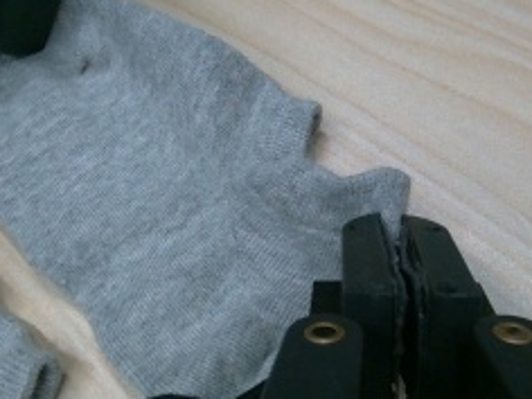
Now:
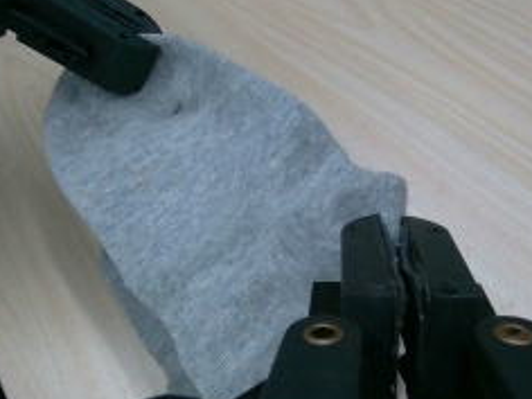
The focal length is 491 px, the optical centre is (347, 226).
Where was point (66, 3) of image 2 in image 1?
moved
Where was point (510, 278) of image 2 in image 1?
hidden
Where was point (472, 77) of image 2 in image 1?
[275, 2]
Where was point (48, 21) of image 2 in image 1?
moved
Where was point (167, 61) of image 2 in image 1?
moved
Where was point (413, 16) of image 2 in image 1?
out of view
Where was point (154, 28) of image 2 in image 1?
moved
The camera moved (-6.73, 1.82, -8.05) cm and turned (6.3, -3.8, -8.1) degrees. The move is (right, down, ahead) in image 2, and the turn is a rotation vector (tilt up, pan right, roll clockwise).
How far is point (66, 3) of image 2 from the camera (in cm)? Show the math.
Match in image 1: it moved, so can't triangulate
Depth ≈ 15.5 cm
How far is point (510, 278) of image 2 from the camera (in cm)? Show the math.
Match in image 1: hidden, so can't triangulate
Depth ≈ 19.0 cm
